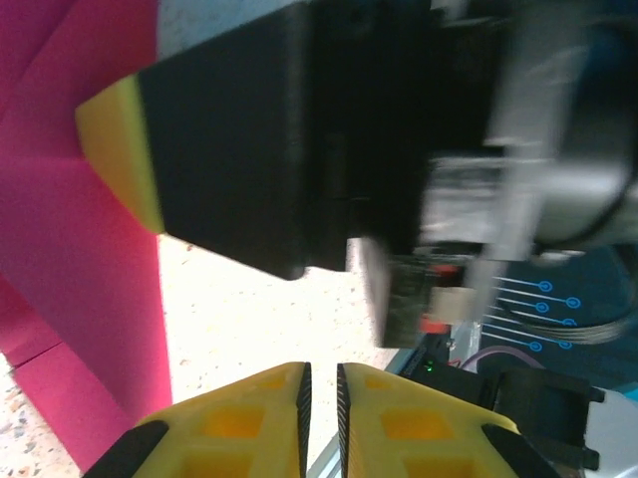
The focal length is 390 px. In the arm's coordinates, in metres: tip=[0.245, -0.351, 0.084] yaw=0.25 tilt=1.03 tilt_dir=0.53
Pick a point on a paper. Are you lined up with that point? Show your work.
Paper: pixel (80, 279)
Going straight down, the gripper lands at: (146, 313)
Error right in the image ≈ -0.019 m
Error up in the image ≈ 0.017 m
Image right, in the arm's axes = (cos(yaw), sin(yaw)) = (cos(0.25), sin(0.25)) = (0.969, 0.247)
Image up, in the arm's axes = (-sin(yaw), cos(yaw)) = (-0.247, 0.969)
Move = error right × image right + error up × image up = -0.019 × (0.969, 0.247) + 0.017 × (-0.247, 0.969) = (-0.023, 0.012) m
New position = tip + move = (0.245, -0.351) + (-0.023, 0.012) = (0.222, -0.339) m
Length of the move = √((-0.023)² + 0.012²) = 0.026 m
Lined up (within 0.02 m)? 0.026 ≥ 0.02, so no
